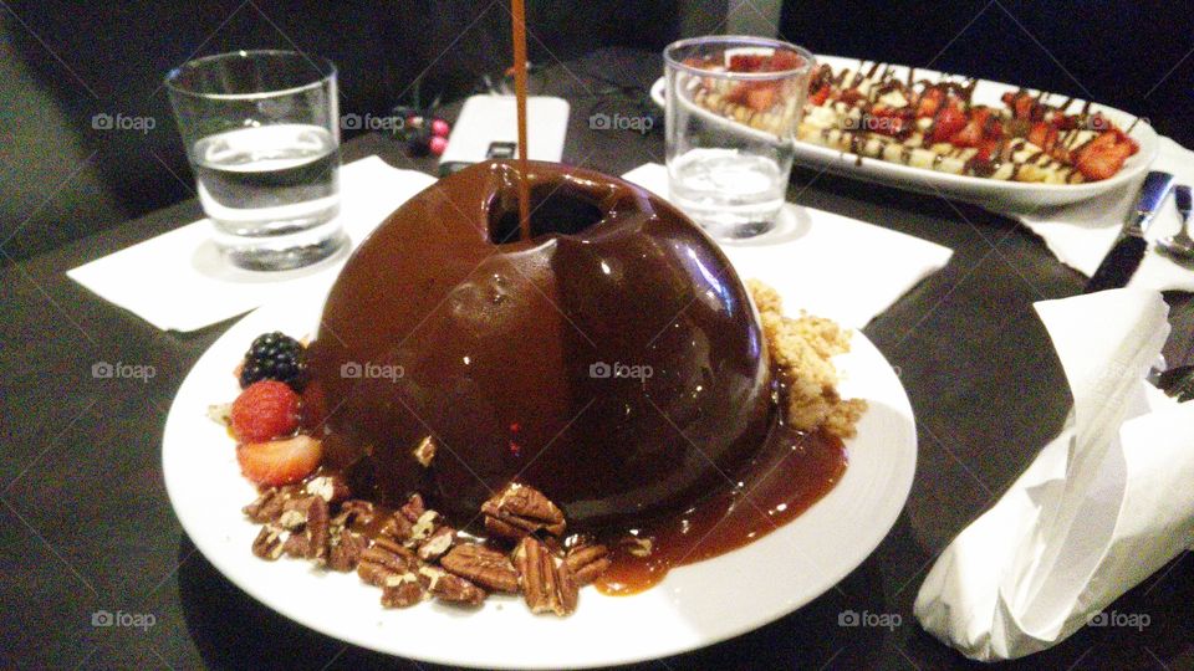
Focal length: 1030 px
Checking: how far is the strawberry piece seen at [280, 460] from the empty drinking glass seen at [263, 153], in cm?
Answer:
20.9 cm
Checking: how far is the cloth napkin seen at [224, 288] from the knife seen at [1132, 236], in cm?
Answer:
44.1 cm
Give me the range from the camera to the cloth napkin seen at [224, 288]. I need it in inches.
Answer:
19.4 in
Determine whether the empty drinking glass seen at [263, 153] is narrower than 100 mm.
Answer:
yes
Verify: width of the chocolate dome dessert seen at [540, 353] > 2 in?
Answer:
yes
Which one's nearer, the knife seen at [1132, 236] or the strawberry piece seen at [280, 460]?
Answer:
the strawberry piece
